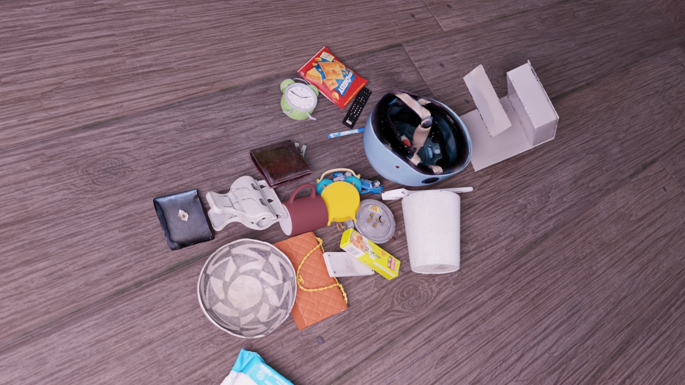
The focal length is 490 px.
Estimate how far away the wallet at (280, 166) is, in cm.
105.4
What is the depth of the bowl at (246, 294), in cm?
90.9
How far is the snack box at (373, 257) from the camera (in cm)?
104.5
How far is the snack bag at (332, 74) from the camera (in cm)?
123.4
